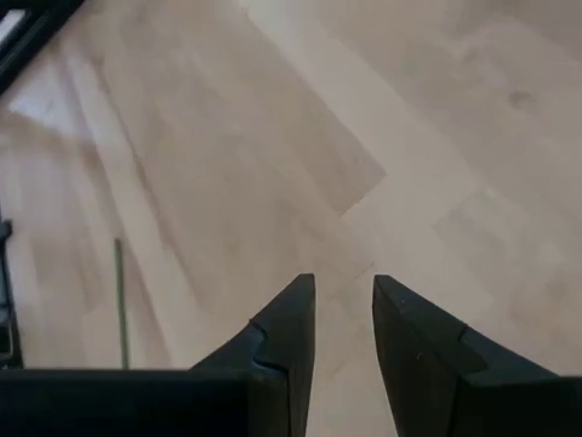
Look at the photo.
1. closest to cam between point x=326, y=315 and point x=187, y=341?
Point x=326, y=315
2. How far is point x=309, y=97 from where the picture was taken?
34.3 centimetres
3. distance from camera to point x=426, y=24?
30.6 centimetres
4. How far apart, point to point, are point x=187, y=341 and point x=338, y=328?
13.8 centimetres
5. Which is closer: point x=218, y=176, point x=338, y=328?
Point x=338, y=328
6. how far apart point x=218, y=176 and point x=309, y=97
11.0 centimetres
7. Estimate how far from the lens point x=255, y=192 is.
34.2 centimetres
